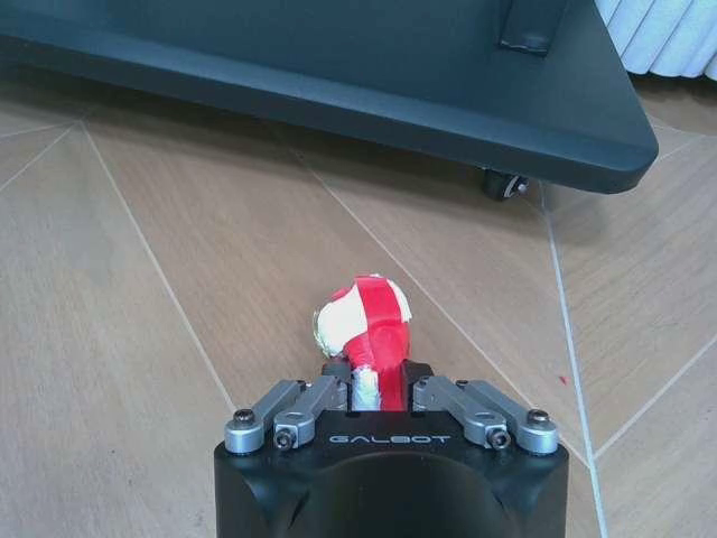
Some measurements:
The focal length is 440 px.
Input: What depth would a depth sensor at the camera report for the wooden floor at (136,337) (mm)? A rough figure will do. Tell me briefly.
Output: The wooden floor at (136,337) sits about 250 millimeters away.
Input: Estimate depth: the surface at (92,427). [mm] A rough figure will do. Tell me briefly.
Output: About 217 millimeters from the camera.
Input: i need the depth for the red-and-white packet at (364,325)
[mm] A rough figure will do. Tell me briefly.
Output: Roughly 206 millimeters from the viewpoint.
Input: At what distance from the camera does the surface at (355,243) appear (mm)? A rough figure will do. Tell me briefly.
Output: It's roughly 317 millimeters from the lens.
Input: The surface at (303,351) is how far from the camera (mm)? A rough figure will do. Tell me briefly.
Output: 257 millimeters, roughly.
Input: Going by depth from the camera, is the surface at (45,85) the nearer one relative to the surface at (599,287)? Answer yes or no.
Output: no
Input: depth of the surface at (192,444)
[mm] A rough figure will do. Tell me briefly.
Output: The depth is 217 millimeters.
